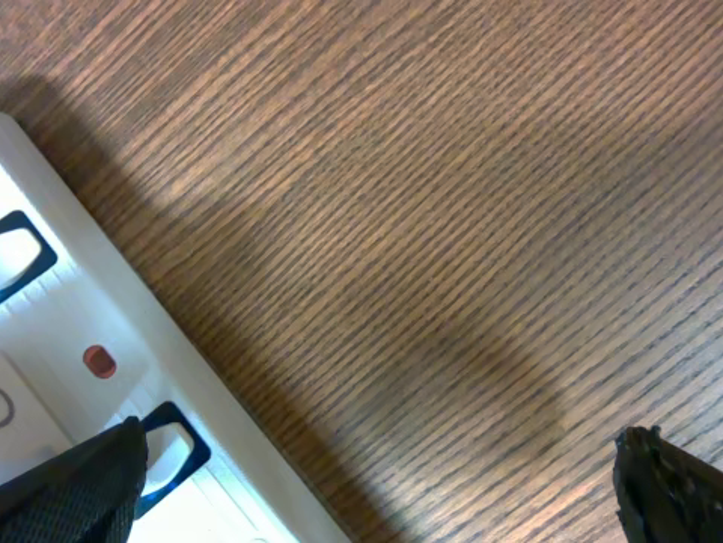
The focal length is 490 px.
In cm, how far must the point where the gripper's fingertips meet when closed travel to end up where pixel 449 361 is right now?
3.1

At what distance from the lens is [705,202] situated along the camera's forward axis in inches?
4.10

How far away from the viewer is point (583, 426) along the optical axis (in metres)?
0.111

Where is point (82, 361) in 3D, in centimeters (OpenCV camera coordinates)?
(-6.0, 1.9, 10.6)

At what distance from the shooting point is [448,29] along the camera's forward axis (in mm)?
113

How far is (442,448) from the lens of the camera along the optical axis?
11.7 cm

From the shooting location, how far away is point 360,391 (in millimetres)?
121

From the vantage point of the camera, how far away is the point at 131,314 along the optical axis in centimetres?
11.2

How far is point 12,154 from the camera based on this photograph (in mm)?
119

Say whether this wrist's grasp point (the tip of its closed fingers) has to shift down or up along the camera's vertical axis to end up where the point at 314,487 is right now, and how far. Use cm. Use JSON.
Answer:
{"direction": "down", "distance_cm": 2.0}

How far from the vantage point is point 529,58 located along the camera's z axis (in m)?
0.110

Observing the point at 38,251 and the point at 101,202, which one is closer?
the point at 38,251

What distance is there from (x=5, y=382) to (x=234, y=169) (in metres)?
0.066

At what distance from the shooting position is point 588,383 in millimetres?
110

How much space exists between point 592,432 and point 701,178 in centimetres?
6.2

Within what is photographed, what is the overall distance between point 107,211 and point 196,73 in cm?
4.3

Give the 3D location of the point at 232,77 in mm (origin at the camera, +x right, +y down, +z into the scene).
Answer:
(-32, -49, 123)

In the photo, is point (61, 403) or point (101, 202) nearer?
point (61, 403)

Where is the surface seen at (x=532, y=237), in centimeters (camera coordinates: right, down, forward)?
(4.0, -0.8, 11.2)

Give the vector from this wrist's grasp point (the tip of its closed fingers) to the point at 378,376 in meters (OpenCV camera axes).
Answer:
(0.001, -0.009, 0.025)

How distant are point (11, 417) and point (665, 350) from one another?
133 millimetres

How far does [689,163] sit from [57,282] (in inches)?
5.55

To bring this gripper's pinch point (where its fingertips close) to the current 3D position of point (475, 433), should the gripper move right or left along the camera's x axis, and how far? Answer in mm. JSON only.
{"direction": "right", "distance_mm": 24}
